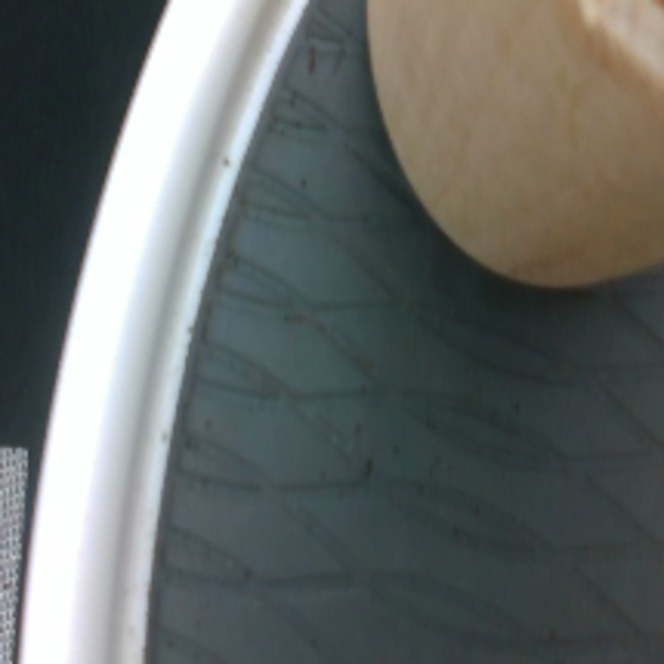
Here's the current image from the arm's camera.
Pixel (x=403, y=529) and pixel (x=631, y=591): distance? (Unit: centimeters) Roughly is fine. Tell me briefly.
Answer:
As the crow flies, pixel (x=403, y=529) to pixel (x=631, y=591) is 4 cm.
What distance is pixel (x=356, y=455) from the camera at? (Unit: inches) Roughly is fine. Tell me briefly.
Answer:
The range from the camera to pixel (x=356, y=455) is 5 in.
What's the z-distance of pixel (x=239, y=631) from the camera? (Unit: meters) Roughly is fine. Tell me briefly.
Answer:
The z-distance from the camera to pixel (x=239, y=631) is 0.12 m.
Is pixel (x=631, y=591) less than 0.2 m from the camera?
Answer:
Yes
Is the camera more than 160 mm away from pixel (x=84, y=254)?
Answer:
Yes
